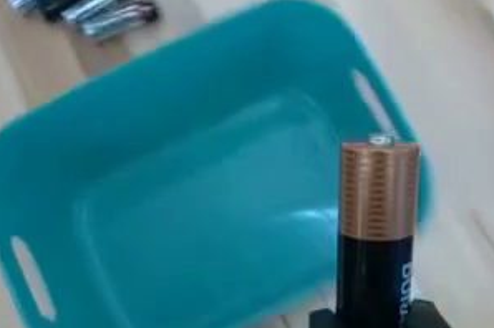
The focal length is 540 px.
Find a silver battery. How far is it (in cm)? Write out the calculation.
Location: (140, 12)
Opposite edges: (84, 34), (156, 6)
Size in pixels = sqrt((156 - 84)^2 + (34 - 6)^2) = 77 px
Physical size: about 5.2 cm
Depth = focal length * physical size / size in pixels = 540 * 5.2 / 77 = 36.5 cm
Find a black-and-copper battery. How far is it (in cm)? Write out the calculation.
Location: (378, 161)
Opposite edges: (339, 263), (412, 266)
Size in pixels = sqrt((412 - 339)^2 + (266 - 263)^2) = 73 px
Physical size: about 1.3 cm
Depth = focal length * physical size / size in pixels = 540 * 1.3 / 73 = 9.6 cm
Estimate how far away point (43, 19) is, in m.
0.37
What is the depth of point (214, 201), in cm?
33.6
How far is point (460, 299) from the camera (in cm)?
32.6
